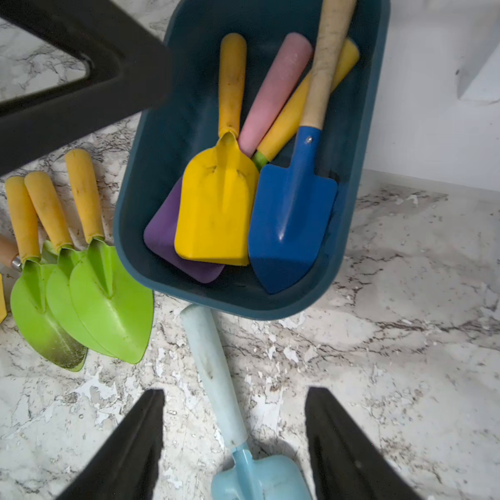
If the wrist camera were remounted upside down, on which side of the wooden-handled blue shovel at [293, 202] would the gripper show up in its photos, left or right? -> right
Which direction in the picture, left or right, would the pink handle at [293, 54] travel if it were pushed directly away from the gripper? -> right
